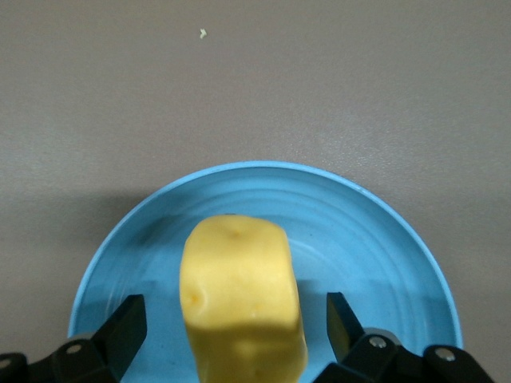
Measured against the claw, the plate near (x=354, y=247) lies right.
